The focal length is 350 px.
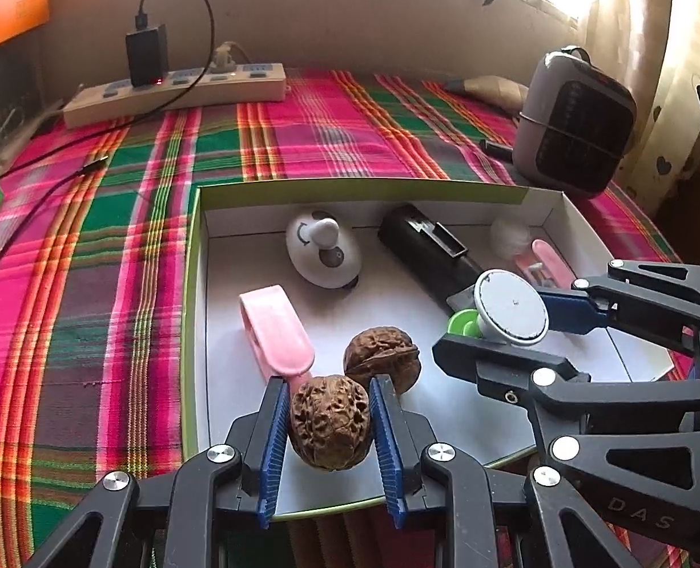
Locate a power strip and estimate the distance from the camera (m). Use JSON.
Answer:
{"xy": [173, 91], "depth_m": 0.288}

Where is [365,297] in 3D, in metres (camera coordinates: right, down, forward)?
(0.008, 0.007, 0.174)

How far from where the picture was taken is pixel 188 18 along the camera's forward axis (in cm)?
34.3

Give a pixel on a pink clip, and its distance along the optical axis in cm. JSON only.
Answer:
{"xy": [276, 331], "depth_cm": 12.6}

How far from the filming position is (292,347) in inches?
4.81

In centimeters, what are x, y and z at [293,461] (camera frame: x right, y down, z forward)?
(-2.1, 6.7, 11.9)

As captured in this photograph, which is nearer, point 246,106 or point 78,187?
point 78,187

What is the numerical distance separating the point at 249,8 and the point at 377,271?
1.442 feet

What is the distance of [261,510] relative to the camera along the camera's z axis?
63mm

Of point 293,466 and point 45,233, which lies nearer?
point 293,466

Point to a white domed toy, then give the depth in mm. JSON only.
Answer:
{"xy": [322, 251], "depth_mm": 163}

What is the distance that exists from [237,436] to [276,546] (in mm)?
54

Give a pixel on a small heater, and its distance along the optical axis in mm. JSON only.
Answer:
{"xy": [574, 124], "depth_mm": 242}

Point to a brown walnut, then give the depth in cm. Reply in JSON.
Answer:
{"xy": [328, 425], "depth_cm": 9.5}

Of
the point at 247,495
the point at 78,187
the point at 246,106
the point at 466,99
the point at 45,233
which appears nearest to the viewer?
the point at 247,495

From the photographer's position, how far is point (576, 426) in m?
0.078

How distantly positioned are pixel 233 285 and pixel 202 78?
0.279 m

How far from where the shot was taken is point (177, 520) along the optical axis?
5.1cm

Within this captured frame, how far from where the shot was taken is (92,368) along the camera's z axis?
125 mm

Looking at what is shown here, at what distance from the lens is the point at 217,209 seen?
0.168m

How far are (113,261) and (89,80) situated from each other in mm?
419

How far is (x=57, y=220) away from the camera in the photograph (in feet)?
0.585
